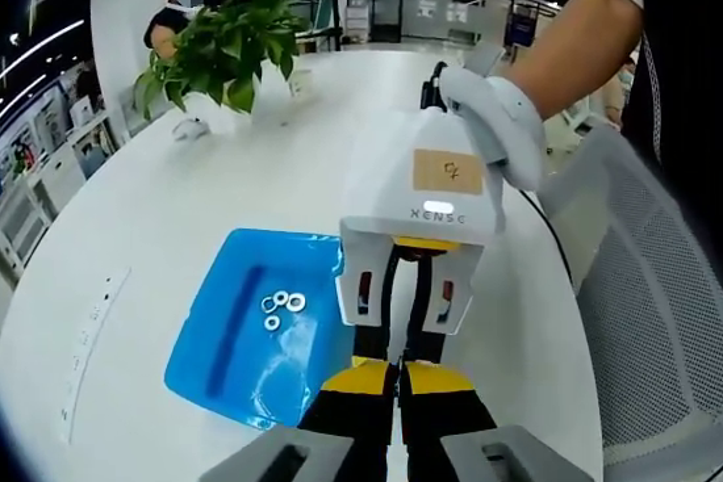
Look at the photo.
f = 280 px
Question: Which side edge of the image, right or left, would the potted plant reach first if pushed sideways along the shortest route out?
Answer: left

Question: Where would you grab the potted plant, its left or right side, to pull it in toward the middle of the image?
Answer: right

